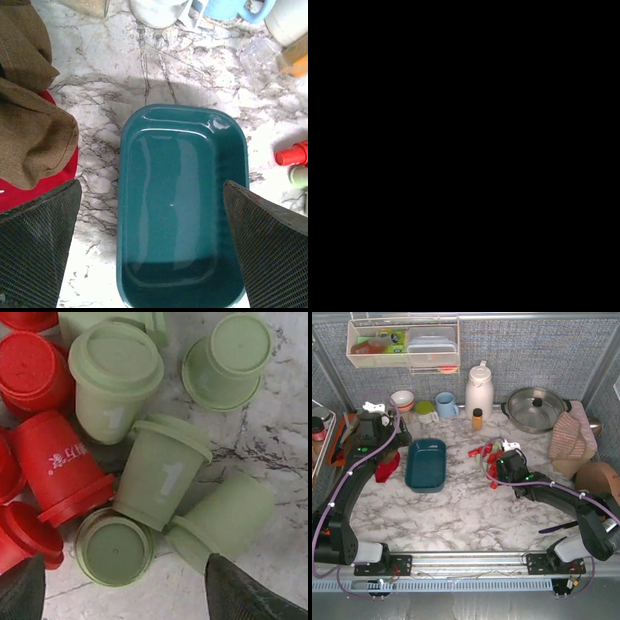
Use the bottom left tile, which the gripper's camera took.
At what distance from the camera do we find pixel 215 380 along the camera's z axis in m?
0.186

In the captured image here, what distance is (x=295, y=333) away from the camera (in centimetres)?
22.4

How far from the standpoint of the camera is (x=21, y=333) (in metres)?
0.166

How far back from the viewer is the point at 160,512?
0.181 m

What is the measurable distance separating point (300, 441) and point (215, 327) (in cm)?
7.7

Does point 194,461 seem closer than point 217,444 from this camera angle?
Yes

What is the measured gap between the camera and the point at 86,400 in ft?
0.574

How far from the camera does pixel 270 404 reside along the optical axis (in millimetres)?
220

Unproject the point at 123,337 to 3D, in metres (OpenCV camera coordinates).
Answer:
(-0.012, -0.048, 0.174)

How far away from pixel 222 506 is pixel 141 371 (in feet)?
0.211

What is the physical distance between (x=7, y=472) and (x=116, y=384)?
2.15 inches

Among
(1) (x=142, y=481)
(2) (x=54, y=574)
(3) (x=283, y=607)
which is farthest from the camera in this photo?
(2) (x=54, y=574)

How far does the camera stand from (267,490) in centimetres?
19.6

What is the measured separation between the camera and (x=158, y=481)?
7.05 inches

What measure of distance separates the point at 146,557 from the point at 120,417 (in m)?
0.057

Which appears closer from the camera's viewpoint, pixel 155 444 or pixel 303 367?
pixel 155 444

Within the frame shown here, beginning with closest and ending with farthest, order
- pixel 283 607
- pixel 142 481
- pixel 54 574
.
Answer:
pixel 283 607
pixel 142 481
pixel 54 574

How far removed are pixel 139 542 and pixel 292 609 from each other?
0.083m

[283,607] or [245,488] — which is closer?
[283,607]

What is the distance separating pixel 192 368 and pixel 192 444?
0.042 metres

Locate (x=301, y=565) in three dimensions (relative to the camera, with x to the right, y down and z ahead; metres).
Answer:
(0.072, 0.049, 0.217)

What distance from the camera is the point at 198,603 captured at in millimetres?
210

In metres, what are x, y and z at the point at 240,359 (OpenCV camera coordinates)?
(0.033, -0.041, 0.177)
